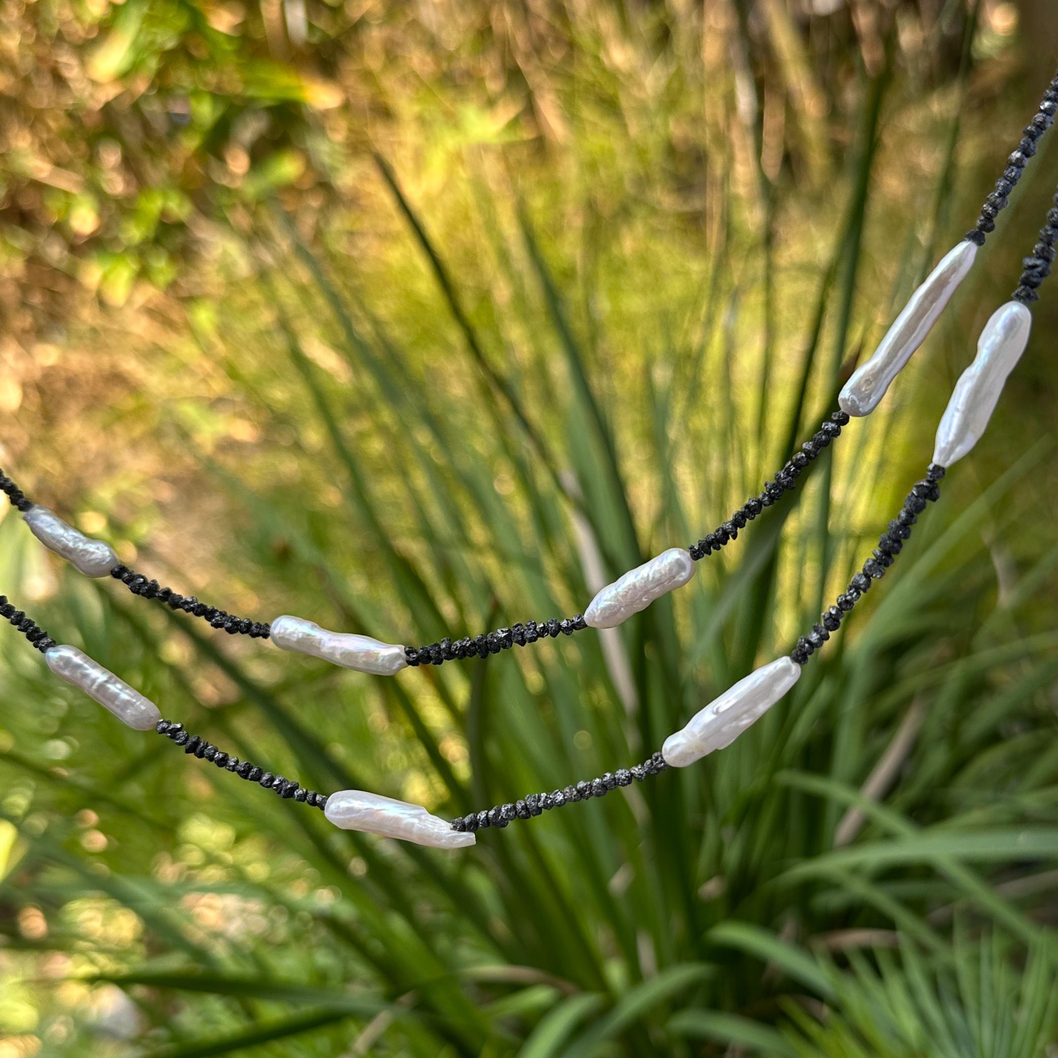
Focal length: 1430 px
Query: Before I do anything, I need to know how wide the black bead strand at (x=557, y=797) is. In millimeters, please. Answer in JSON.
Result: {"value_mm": 2}
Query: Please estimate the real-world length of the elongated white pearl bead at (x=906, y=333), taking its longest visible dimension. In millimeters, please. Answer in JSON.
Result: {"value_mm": 23}
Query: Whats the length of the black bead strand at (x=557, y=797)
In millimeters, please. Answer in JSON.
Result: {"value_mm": 27}
